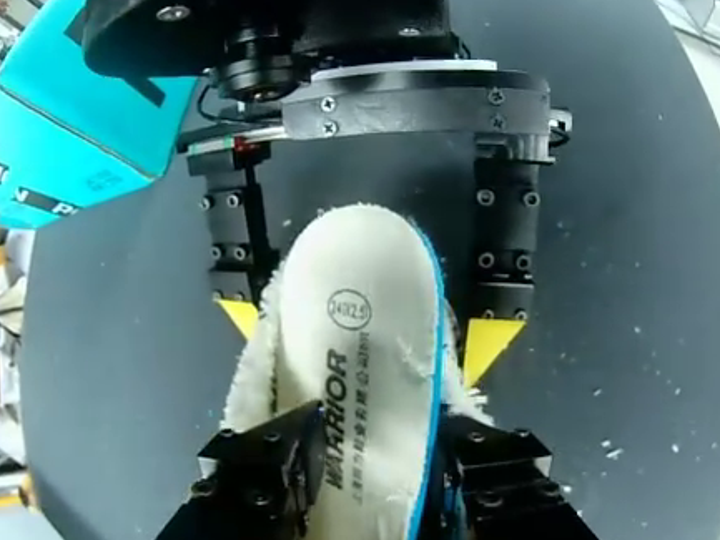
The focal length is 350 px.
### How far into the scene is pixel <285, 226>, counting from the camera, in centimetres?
17.9 cm

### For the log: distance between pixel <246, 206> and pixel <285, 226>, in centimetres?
5.6 cm

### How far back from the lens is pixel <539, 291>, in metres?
0.140 m

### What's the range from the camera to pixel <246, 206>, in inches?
4.8 in

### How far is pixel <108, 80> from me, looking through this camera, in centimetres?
16.1 cm

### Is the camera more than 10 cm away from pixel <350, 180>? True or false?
true

